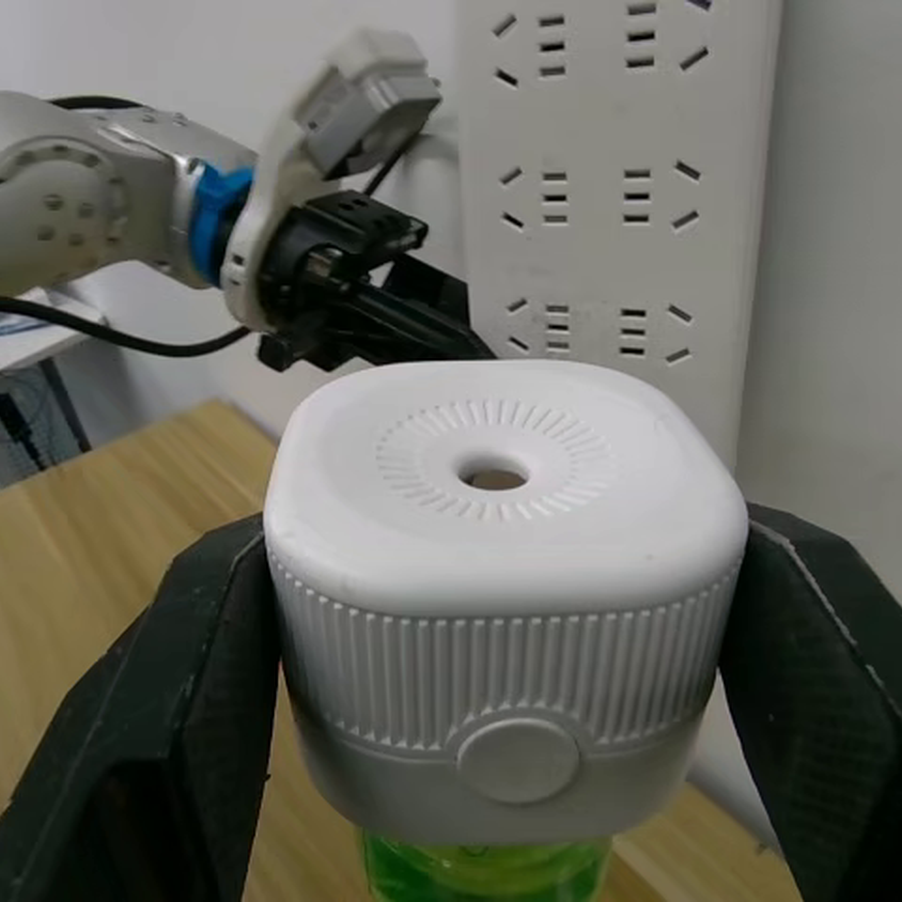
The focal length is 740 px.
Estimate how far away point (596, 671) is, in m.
0.07
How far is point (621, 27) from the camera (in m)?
0.20
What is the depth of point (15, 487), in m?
0.63
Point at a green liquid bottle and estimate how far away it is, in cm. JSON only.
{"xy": [476, 874], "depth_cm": 9.1}
